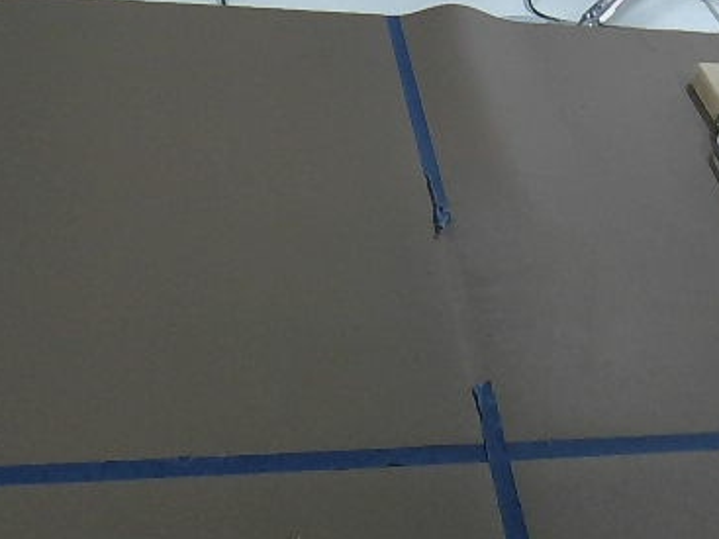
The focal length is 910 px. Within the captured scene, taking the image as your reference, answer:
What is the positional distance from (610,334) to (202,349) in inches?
8.04

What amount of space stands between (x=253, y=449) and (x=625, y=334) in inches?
7.87

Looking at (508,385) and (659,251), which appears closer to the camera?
(508,385)

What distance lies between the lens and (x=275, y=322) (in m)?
0.452

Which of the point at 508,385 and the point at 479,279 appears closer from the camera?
the point at 508,385

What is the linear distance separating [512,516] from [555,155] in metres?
0.274

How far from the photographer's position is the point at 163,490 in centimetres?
37.8

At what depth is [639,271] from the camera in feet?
1.640

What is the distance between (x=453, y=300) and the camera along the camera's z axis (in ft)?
1.548

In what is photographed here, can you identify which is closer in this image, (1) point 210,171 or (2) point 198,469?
(2) point 198,469

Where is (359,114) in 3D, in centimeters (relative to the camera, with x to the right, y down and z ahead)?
(0.1, -9.9, 59.2)

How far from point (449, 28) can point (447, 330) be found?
310 millimetres

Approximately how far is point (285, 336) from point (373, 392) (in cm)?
5.4

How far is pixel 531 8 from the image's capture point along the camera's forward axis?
0.951 metres

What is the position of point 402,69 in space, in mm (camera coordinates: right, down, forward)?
(30, -139, 637)

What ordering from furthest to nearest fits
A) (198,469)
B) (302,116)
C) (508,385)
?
(302,116), (508,385), (198,469)

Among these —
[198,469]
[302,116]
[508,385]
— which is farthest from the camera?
[302,116]

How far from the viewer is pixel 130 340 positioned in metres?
0.438

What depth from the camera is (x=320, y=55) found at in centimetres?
64.0

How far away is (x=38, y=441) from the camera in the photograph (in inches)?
15.45

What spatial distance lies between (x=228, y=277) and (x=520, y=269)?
15.5 centimetres

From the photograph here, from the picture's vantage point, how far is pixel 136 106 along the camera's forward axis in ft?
1.890

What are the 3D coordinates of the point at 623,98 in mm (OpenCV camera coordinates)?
(187, -121, 635)
